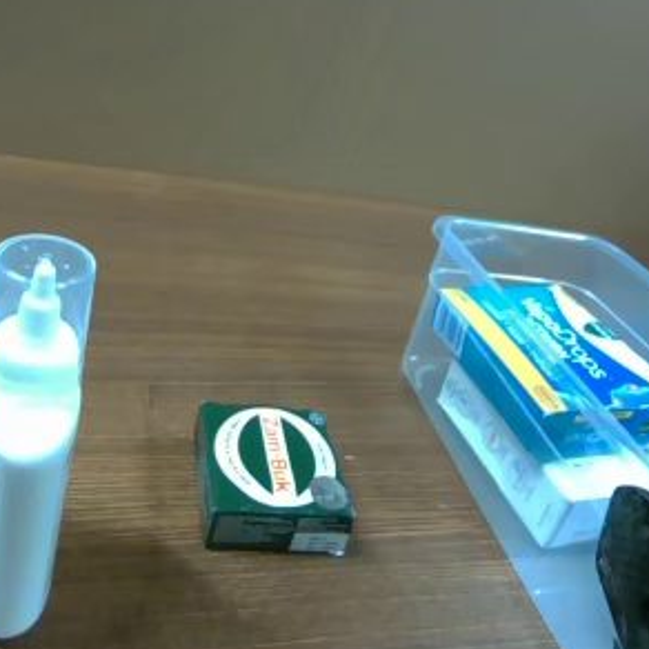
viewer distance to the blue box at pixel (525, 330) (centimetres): 37.1
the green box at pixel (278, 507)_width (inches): 2.5
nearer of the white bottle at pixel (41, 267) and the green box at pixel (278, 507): white bottle
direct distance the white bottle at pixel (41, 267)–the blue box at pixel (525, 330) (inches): 10.3
